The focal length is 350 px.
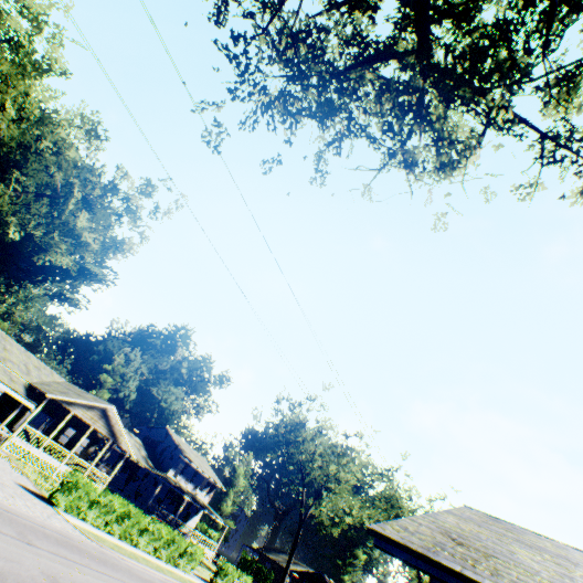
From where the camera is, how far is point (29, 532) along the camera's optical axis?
13.8 m

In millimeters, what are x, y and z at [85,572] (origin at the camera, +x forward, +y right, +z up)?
(13915, -8121, -10946)

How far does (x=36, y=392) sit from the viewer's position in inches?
1156

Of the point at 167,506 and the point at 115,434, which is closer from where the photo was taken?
the point at 115,434

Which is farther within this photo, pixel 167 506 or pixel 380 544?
pixel 167 506

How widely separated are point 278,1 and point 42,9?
53.2 feet

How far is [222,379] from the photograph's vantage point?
242 feet

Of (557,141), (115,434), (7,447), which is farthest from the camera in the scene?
(115,434)

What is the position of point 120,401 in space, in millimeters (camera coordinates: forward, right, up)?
(60661, -29910, -18939)

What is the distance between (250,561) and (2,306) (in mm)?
71923

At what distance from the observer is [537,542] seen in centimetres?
687

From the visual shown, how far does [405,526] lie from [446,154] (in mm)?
8650

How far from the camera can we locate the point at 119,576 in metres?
16.3

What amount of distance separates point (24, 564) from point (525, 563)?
1385 cm

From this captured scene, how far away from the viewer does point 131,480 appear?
42.7m

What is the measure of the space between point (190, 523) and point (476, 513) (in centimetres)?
5409

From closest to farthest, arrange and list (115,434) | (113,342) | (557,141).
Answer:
(557,141) < (115,434) < (113,342)

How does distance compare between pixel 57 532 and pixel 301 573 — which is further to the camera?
pixel 301 573

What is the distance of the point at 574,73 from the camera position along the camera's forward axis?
310 inches

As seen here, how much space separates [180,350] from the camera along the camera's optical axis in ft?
237

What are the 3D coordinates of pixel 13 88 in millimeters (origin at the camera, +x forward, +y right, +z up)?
(20452, -17479, 12728)

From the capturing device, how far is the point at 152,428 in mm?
53627

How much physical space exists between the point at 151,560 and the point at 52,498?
8212 mm
